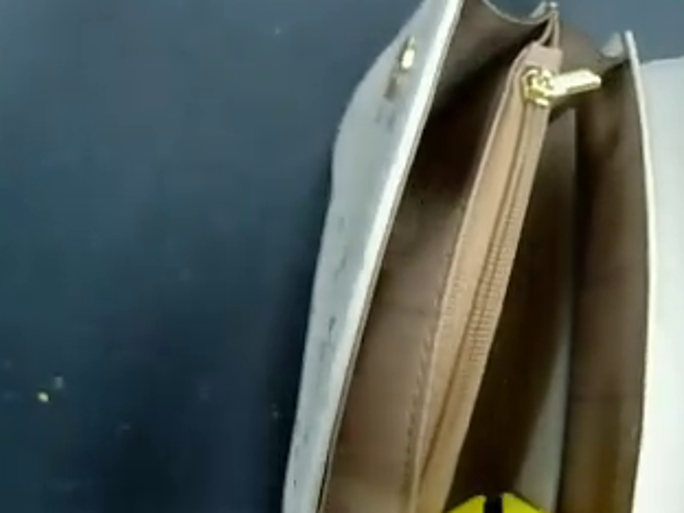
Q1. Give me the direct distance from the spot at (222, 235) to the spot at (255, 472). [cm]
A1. About 9.2 cm apart.

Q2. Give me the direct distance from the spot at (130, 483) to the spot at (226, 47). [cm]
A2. About 19.1 cm apart.

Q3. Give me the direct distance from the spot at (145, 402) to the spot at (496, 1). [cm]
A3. About 31.4 cm apart.

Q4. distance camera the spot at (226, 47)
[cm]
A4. It's roughly 20.9 cm from the lens.

